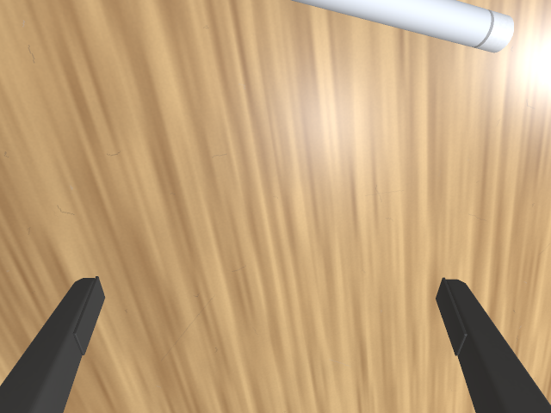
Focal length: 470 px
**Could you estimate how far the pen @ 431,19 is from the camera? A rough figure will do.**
approximately 5 inches

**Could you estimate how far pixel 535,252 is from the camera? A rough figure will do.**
approximately 8 inches

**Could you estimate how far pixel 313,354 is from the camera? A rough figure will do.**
approximately 7 inches

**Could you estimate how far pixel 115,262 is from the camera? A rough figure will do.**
approximately 6 inches

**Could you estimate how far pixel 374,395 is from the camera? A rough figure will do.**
approximately 8 inches

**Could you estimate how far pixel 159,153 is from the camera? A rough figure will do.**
approximately 5 inches

